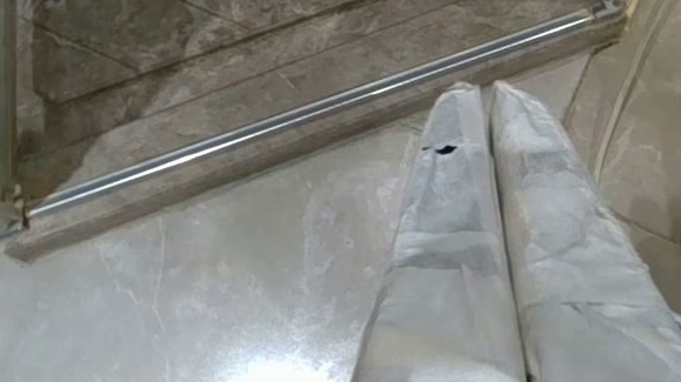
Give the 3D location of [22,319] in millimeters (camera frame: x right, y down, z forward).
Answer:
(-237, 94, 596)

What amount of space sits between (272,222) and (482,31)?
0.228 m

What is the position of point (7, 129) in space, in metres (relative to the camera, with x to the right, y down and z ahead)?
(-0.249, -0.046, 0.590)

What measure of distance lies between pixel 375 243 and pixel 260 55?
0.179 meters

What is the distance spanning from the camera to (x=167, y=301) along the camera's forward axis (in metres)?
0.594

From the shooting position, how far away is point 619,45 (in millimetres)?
628

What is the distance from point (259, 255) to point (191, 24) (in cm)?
19.9

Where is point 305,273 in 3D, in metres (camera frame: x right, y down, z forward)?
(-0.029, 0.062, 0.595)

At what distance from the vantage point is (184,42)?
63.2 centimetres

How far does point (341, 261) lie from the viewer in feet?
1.956

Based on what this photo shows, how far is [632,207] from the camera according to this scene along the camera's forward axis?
0.598m

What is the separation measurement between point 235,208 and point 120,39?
0.170 metres

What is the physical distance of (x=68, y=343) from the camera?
1.937 ft

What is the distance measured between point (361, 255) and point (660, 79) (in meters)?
0.292

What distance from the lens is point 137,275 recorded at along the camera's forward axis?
0.599m

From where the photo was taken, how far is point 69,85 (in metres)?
0.625

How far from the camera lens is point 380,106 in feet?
1.978

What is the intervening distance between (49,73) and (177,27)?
0.105m
